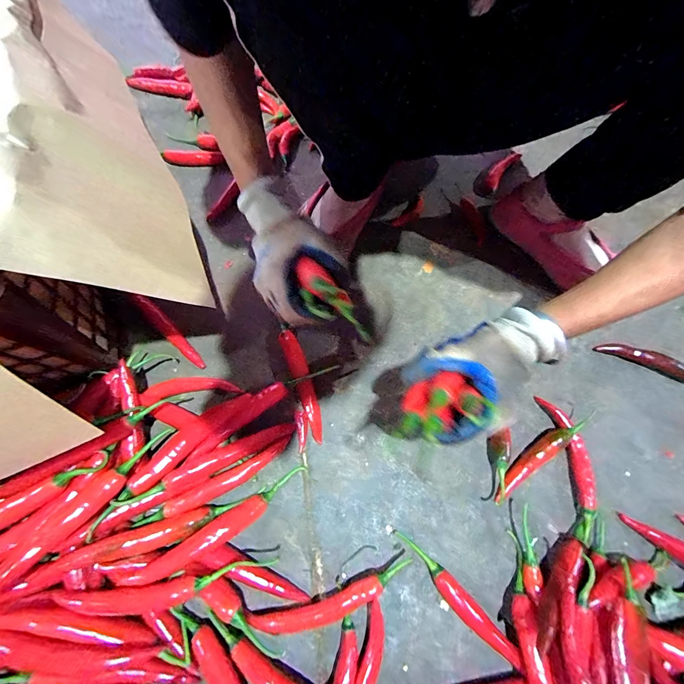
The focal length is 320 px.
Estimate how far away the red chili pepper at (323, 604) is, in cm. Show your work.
Edges: (248, 624), (410, 561)
True size ~ 16.1 cm
Size in the image = sqrt((410 - 248)**2 + (624 - 561)**2) = 174 px
Distance from the camera = focal length * true size / size in the image = 320 * 16.1 / 174 = 29.6 cm
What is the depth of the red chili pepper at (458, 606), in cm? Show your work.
Edges: (397, 531), (480, 683)
True size ~ 16.3 cm
Size in the image = sqrt((480 - 397)**2 + (683 - 531)**2) = 173 px
Distance from the camera = focal length * true size / size in the image = 320 * 16.3 / 173 = 30.2 cm
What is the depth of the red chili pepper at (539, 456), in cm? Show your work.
Edges: (493, 500), (580, 425)
True size ~ 12.8 cm
Size in the image = sqrt((580 - 493)**2 + (500 - 425)**2) = 115 px
Distance from the camera = focal length * true size / size in the image = 320 * 12.8 / 115 = 35.6 cm
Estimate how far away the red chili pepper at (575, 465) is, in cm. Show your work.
Edges: (538, 397), (587, 541)
True size ~ 16.8 cm
Size in the image = sqrt((587 - 538)**2 + (541 - 397)**2) = 152 px
Distance from the camera = focal length * true size / size in the image = 320 * 16.8 / 152 = 35.4 cm
